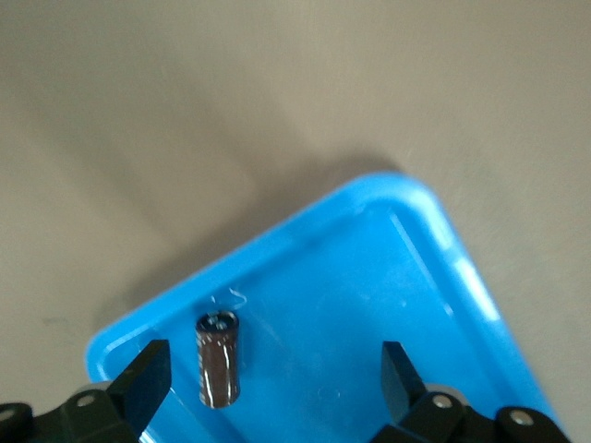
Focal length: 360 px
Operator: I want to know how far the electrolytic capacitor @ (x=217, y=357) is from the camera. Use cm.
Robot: 24 centimetres
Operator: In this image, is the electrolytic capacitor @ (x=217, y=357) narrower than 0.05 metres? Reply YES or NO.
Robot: YES
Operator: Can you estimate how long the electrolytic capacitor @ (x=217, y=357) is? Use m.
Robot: 0.07 metres
